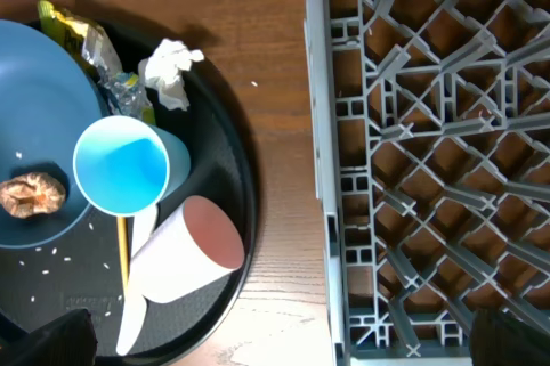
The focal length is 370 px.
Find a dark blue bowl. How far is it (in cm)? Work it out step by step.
Position in the image: (9, 106)
Edges: (11, 22), (11, 247)
Size in the image = 247 − 22 = 225 px
Actual size ≈ 20.5 cm
Distance from the camera = focal length × actual size / size in the image = 370 × 20.5 / 225 = 33.7 cm
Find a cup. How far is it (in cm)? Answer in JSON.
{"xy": [131, 163], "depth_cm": 34.3}
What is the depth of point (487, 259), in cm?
34.2
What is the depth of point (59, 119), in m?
0.367
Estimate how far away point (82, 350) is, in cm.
8.8
